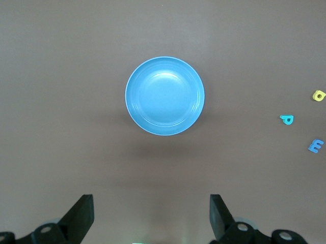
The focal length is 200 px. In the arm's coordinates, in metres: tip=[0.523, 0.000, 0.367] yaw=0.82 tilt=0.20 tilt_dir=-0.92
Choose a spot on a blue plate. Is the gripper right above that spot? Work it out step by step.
Blue plate: at (164, 96)
Spot straight below the gripper: (165, 108)
Gap right in the image: about -0.002 m
Gap up in the image: about 0.031 m
Image right, in the arm's axes = (cos(yaw), sin(yaw)) = (cos(0.82), sin(0.82)) = (0.682, 0.731)
Image up, in the arm's axes = (-sin(yaw), cos(yaw)) = (-0.731, 0.682)
Move = gap right * image right + gap up * image up = -0.002 * (0.682, 0.731) + 0.031 * (-0.731, 0.682) = (-0.024, 0.020) m
Target = tip + move = (0.523, 0.000) + (-0.024, 0.020) = (0.499, 0.020) m
Distance to move = sqrt((-0.024)^2 + 0.020^2) = 0.031 m
Lined up (within 0.02 m)? 0.031 >= 0.02, so no
